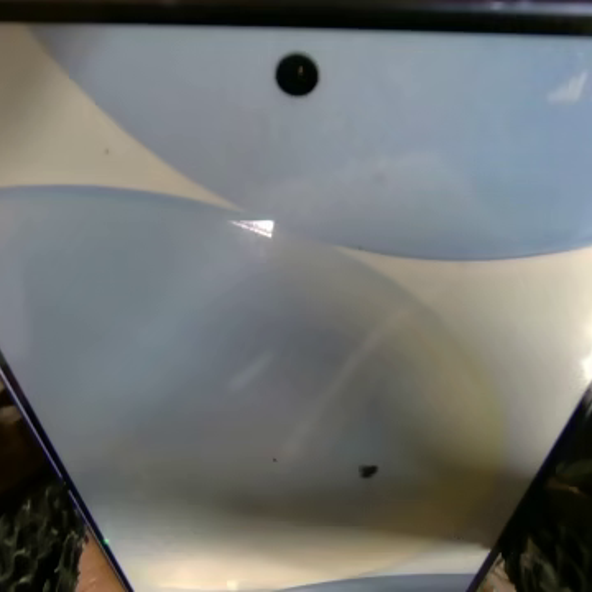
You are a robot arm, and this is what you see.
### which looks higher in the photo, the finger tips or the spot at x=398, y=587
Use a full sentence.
In the photo, the finger tips appear higher than the spot at x=398, y=587.

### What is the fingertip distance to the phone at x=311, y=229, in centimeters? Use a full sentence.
Measured at the fingertips, my distance to the phone at x=311, y=229 is 5.8 cm.

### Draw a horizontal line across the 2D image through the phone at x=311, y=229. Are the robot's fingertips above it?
No.

